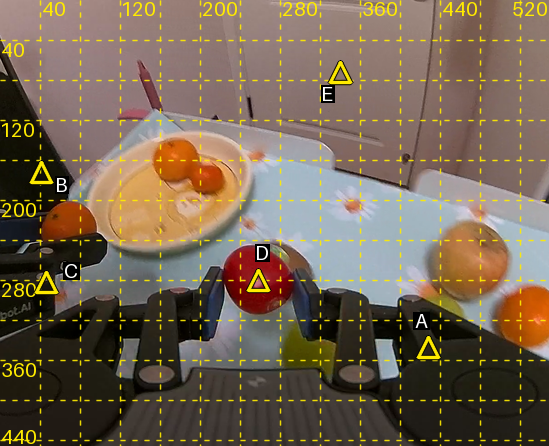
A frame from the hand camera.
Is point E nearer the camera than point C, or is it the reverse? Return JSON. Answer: {"estimate": "point C"}
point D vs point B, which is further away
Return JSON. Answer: {"estimate": "point B"}
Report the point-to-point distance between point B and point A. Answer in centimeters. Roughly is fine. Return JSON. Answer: {"estimate_cm": 74}
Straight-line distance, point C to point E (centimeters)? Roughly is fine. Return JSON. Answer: {"estimate_cm": 127}
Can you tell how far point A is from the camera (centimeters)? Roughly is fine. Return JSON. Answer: {"estimate_cm": 7}
